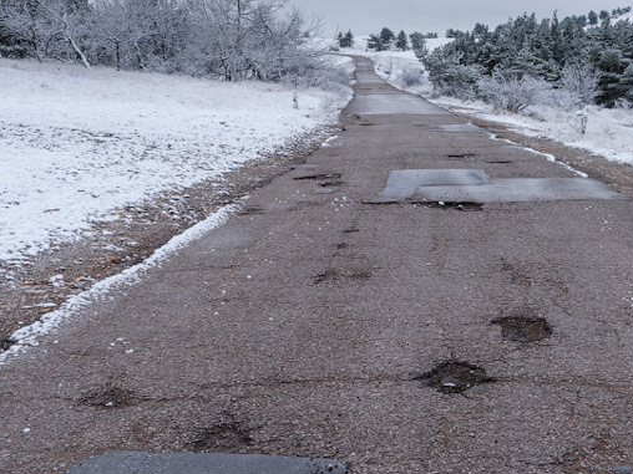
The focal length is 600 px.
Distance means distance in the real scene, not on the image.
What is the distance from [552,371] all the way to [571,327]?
775 millimetres

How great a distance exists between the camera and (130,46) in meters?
47.9

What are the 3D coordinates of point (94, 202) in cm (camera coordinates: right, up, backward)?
(-310, 52, -911)

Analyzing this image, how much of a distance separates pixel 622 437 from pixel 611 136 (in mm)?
17978

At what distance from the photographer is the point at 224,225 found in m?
8.17

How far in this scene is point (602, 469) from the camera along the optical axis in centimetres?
274

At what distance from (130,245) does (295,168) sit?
603 centimetres

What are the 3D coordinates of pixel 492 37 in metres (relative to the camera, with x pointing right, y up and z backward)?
(19.71, 22.38, -63.95)

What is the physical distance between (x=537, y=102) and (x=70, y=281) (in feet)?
112

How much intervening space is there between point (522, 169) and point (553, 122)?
14716 mm

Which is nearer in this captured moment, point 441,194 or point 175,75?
point 441,194

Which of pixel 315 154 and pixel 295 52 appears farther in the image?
pixel 295 52

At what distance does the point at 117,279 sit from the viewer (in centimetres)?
612

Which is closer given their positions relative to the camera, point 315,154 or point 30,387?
point 30,387

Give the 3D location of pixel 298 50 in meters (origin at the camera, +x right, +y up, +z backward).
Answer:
(-1.23, 14.19, -45.42)

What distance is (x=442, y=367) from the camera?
3854 mm

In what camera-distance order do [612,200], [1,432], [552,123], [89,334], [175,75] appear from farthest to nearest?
[175,75]
[552,123]
[612,200]
[89,334]
[1,432]

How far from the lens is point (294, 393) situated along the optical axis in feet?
12.1

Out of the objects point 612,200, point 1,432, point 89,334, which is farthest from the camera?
point 612,200

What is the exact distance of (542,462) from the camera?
2824 millimetres

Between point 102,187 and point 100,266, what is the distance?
378cm

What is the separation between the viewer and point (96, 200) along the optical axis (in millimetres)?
9187

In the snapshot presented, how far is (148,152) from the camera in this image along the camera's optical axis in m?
14.1
